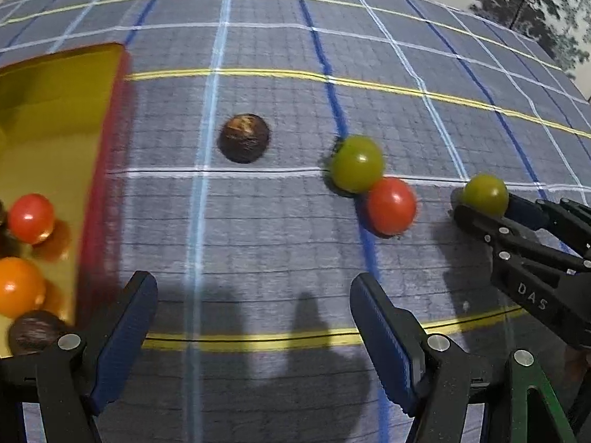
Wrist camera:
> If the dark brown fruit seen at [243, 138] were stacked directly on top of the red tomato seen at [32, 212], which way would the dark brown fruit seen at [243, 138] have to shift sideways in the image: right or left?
Left.
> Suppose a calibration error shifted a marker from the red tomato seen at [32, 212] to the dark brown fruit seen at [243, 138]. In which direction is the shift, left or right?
Right.
